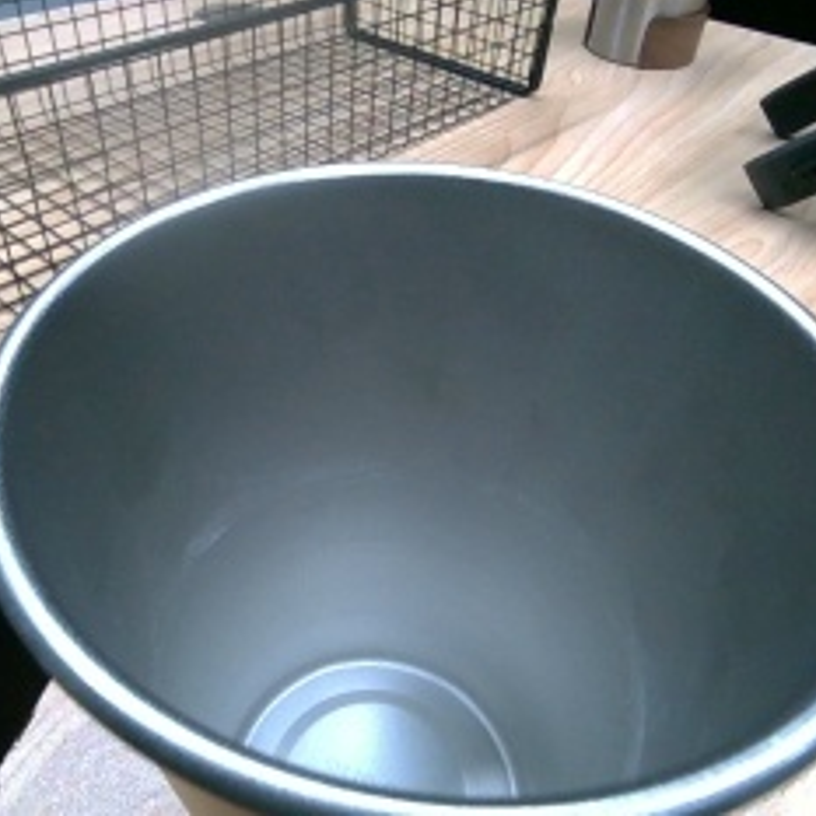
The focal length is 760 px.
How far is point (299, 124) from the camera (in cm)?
38.2
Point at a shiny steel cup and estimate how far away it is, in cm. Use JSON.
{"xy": [649, 19], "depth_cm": 44.1}
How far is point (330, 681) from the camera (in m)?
0.14
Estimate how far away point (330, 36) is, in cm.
48.2
